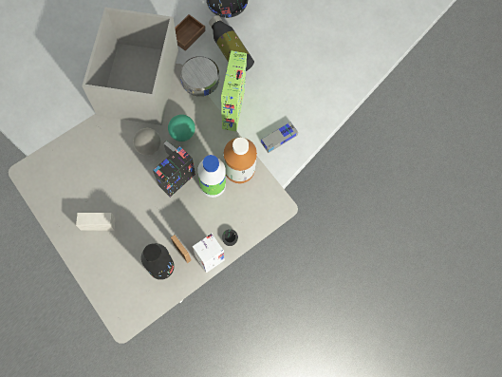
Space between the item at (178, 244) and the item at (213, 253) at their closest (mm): 11
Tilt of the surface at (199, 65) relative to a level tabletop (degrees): 0
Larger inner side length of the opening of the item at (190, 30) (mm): 64
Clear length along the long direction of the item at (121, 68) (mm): 174
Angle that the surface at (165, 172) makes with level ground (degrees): 1
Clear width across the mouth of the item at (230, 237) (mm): 22
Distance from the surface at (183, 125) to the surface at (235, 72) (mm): 163
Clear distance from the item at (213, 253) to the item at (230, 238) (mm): 18
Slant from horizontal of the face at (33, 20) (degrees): 0
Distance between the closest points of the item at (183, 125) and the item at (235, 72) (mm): 57
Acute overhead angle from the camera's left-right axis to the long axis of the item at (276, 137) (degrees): 33
